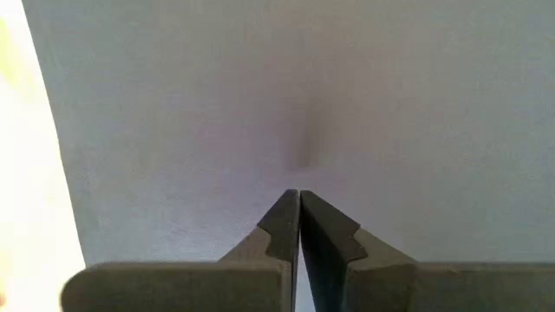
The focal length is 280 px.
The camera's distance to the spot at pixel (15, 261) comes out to 0.12m.
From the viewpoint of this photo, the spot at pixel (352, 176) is 0.12m away.
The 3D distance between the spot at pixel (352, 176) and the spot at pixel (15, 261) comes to 0.15m.
